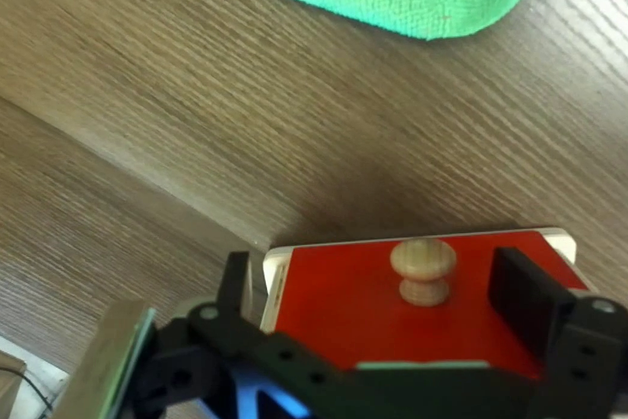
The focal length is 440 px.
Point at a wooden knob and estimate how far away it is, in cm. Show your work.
Position in the image: (421, 258)
Opposite edges: (422, 238), (422, 305)
Size in the image = 305 - 238 = 67 px
Actual size ~ 2.6 cm
Depth = focal length * actual size / size in the image = 440 * 2.6 / 67 = 17.1 cm
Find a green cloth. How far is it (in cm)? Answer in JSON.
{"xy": [421, 19], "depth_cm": 17.6}
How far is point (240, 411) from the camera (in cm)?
9.8
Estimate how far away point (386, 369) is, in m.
0.096
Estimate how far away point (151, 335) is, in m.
0.108
